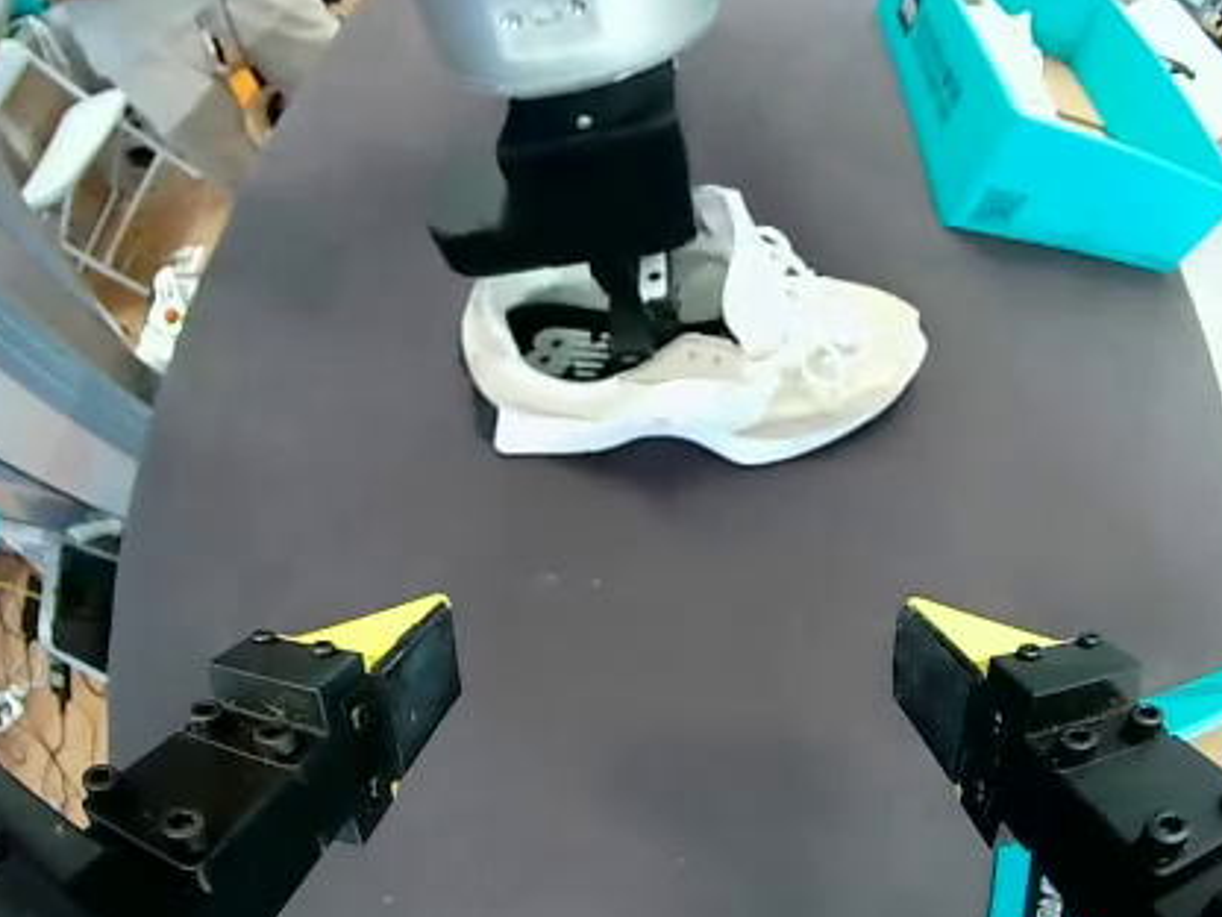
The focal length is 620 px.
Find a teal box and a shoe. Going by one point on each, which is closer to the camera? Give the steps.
Teal box: at (1138, 192), depth: about 41.1 cm
Shoe: at (785, 354), depth: about 32.6 cm
Depths: 32.6 < 41.1
Closer: shoe
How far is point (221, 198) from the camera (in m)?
1.38
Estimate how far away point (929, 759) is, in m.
0.32
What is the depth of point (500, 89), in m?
0.16
